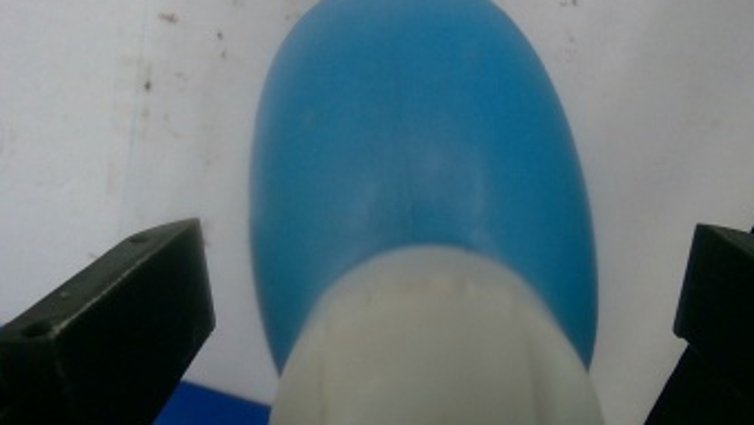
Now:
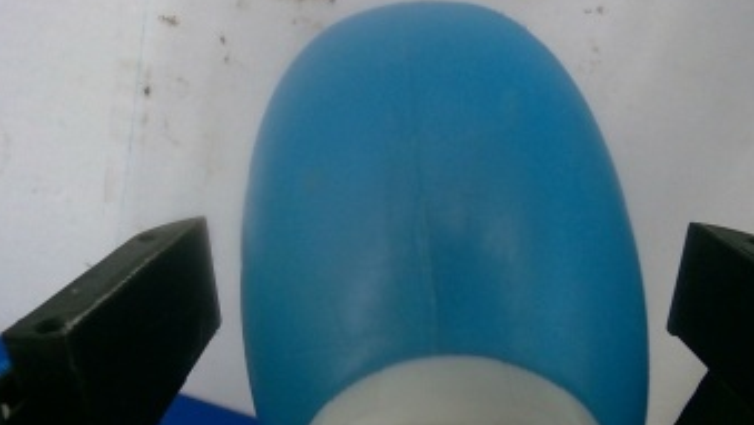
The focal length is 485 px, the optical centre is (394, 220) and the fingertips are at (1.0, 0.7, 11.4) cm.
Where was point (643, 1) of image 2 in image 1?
out of view
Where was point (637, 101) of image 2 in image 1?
[611, 88]
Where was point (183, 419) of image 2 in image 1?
[186, 404]
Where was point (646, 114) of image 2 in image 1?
[619, 101]
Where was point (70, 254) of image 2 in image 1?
[73, 246]
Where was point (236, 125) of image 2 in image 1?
[233, 117]
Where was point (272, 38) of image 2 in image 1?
[266, 34]
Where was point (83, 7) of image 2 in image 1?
[86, 7]
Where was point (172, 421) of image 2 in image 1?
[175, 407]
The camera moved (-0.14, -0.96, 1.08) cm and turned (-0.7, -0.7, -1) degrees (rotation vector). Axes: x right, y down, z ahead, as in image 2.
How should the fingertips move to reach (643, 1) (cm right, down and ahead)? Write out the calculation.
Same point in image 1: out of view, so can't triangulate
Depth ≈ 19.1 cm
Right of the camera ≈ 10.0 cm
Down from the camera ≈ -8.8 cm
Offset = (right, down, depth) - fingertips = (10.0, -8.8, 19.1) - (1.0, 0.7, 11.4) = (9.0, -9.5, 7.7) cm
If I closed now, would that point be between the fingertips? no
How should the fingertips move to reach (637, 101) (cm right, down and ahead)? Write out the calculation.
Same point in image 1: (611, 88)
Lens distortion: small
Corrected for the turn = (611, 88) rotated by (0.7, 0.7, 1) degrees = (621, 85)
Disparity in x = 621 - 637 = -16 px
Pixels from centre = 621 - 394 = 227 px
Depth = (focal length × move right - pixels from centre × move ahead) / disparity = (485 × (-0.14) - 227 × 1.08) / (-16) = (-67.9 - 245.16) / (-16) = -313.06 / (-16) = 19.6 cm
Right of the camera = (x - centre x) × depth / focal length = (637 - 394) × 19.6 / 485 = 9.8 cm
Down from the camera = (y - centre y) × depth / focal length = (101 - 220) × 19.6 / 485 = -4.8 cm
Offset = (right, down, depth) - fingertips = (9.8, -4.8, 19.6) - (1.0, 0.7, 11.4) = (8.8, -5.5, 8.2) cm
If I closed now, would that point be between the fingertips? no
